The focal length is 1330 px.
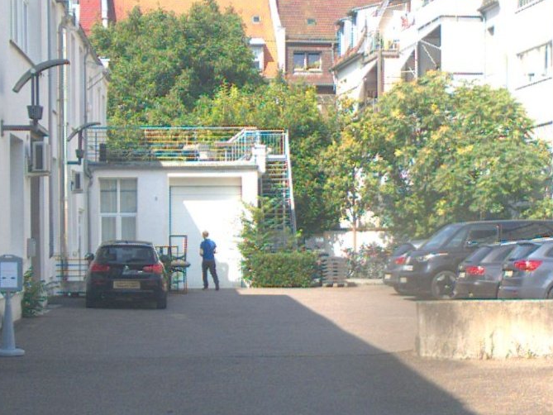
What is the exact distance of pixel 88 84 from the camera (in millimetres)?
44569

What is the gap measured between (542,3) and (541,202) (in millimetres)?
9077

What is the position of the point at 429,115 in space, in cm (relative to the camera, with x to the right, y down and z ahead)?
(586, -335, 5135)

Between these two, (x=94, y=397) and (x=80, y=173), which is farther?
(x=80, y=173)

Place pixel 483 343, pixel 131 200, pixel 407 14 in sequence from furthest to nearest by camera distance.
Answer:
pixel 407 14
pixel 131 200
pixel 483 343

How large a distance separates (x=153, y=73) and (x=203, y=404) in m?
61.7

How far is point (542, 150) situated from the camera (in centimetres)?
5203

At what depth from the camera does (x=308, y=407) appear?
12344 millimetres

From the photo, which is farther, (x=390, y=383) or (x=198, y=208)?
(x=198, y=208)

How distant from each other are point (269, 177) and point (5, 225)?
112ft

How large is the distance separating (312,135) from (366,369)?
137ft

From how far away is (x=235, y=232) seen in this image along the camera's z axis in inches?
1791

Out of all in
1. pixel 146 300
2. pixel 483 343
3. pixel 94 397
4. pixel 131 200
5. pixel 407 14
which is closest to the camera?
pixel 94 397

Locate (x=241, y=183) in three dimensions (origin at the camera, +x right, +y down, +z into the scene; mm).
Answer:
(-1196, -799, 45485)

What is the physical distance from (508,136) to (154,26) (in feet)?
105

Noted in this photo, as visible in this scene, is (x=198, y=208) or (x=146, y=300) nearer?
(x=146, y=300)

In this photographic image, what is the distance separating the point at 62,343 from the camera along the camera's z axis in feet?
64.1

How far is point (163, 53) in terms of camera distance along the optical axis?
74.9 m

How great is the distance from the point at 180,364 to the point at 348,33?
64.6 m

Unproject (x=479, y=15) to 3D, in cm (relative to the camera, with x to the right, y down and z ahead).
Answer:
(905, -816, 5996)

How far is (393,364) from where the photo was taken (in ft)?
50.6

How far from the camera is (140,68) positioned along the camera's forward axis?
75.0 metres

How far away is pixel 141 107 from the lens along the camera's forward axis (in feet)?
235
